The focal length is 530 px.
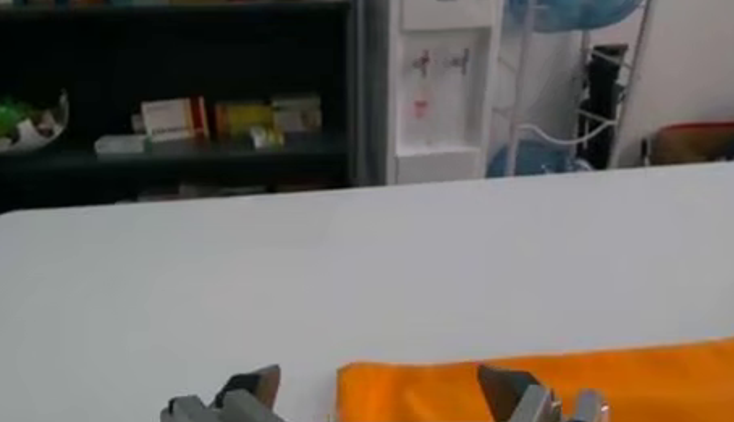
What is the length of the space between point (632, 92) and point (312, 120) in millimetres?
932

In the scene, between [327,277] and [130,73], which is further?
[130,73]

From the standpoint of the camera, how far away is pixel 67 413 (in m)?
0.256

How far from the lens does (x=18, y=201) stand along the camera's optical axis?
170.4 cm

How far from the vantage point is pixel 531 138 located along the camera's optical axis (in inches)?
74.27

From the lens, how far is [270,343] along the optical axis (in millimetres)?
301

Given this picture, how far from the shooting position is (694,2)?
182.9cm

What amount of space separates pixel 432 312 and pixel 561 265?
0.354 feet

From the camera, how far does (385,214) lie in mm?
440

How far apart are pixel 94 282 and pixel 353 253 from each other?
0.589ft

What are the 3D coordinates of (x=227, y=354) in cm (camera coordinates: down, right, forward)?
(8.1, -7.9, 29.3)

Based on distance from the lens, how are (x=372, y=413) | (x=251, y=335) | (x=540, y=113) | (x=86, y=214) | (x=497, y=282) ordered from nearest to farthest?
(x=372, y=413)
(x=251, y=335)
(x=497, y=282)
(x=86, y=214)
(x=540, y=113)

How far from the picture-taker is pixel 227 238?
1.335 feet

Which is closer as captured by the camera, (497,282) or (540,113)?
(497,282)

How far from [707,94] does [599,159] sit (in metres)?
0.609

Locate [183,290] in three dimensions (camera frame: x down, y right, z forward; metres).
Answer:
(0.053, -0.122, 0.347)

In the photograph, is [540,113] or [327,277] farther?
[540,113]

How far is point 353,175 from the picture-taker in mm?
1627

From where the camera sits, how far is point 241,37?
1.588 m

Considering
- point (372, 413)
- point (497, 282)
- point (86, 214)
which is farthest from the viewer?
point (86, 214)

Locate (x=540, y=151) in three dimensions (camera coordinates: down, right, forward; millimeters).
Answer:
(-190, 562, 1744)

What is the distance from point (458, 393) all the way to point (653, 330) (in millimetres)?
132

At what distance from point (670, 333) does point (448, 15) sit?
3.764 ft
